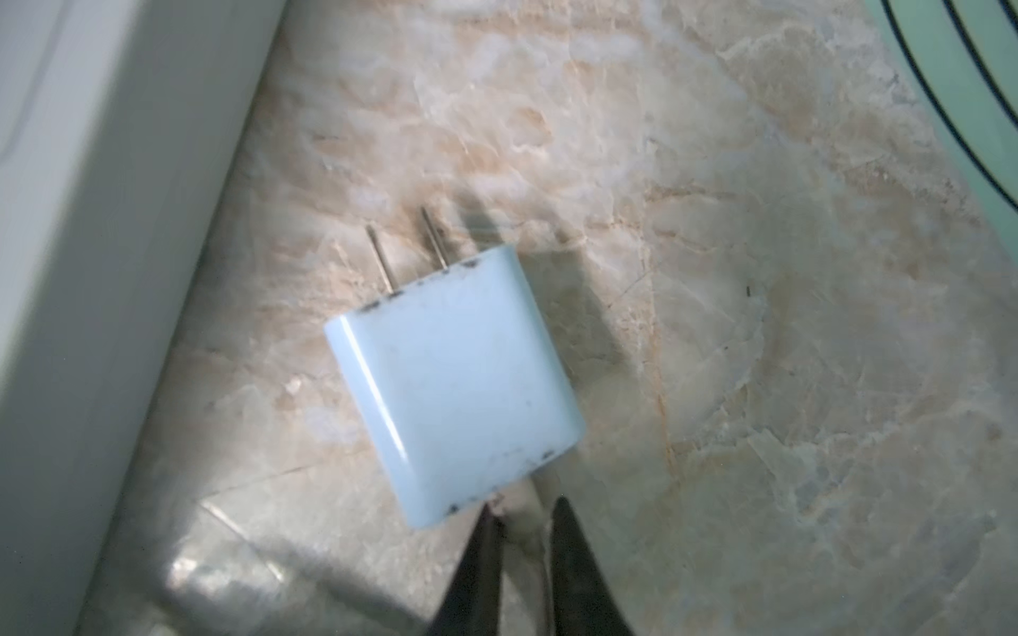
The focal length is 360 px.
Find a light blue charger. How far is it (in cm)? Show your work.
Location: (457, 382)
Endpoints: (415, 281), (504, 486)
Span in the image = √((504 - 415)² + (486 - 281)²) = 223 px
Physical span ≈ 4.4 cm
Distance from the camera = focal length × physical span / span in the image = 360 × 4.4 / 223 = 7.1 cm
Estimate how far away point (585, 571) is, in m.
0.069
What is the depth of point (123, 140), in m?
0.062
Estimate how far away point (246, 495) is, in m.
0.088
